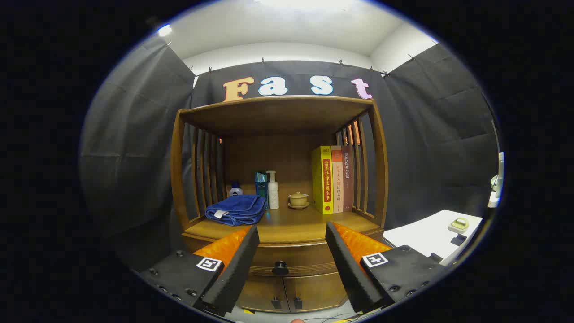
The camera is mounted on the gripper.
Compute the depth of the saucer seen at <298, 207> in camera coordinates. 61.1 cm
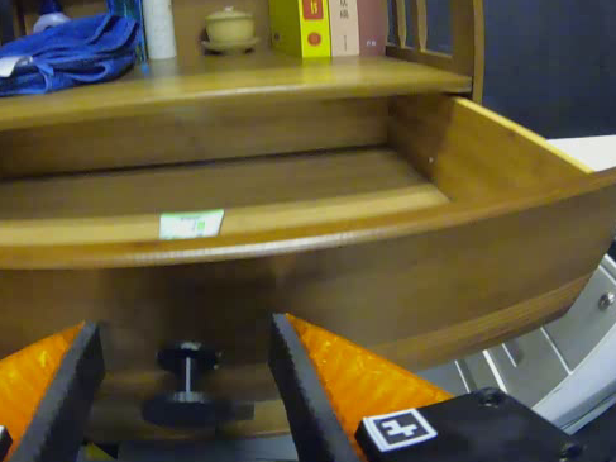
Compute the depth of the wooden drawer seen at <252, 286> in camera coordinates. 15.1 cm
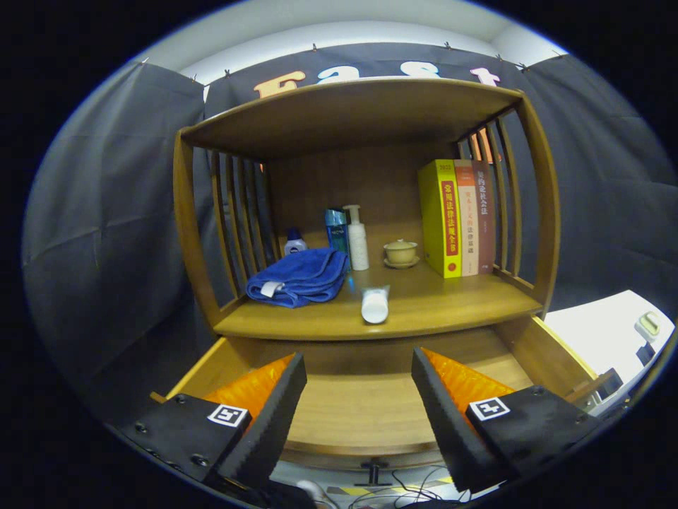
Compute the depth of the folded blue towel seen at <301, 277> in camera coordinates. 40.6 cm
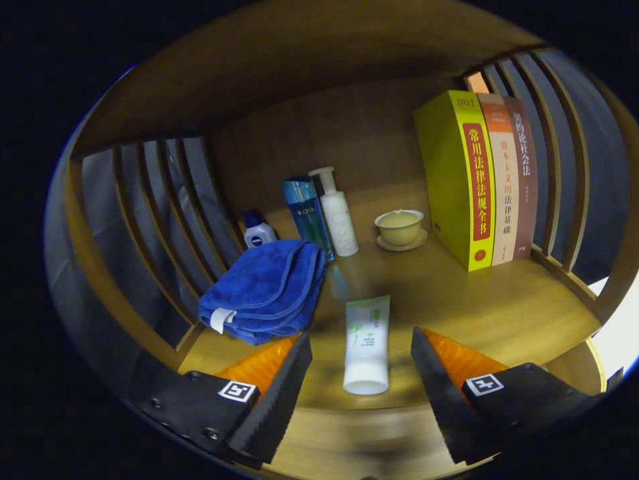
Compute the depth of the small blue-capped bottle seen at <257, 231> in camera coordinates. 42.0 cm
